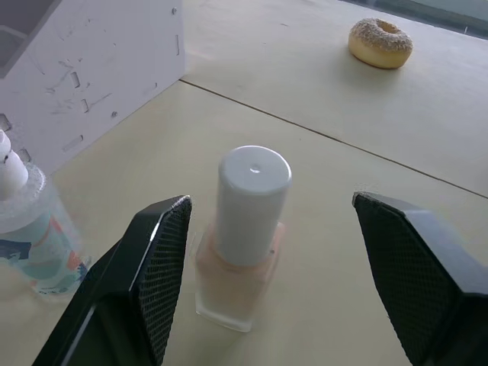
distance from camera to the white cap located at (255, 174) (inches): 3.8
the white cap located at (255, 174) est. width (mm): 22
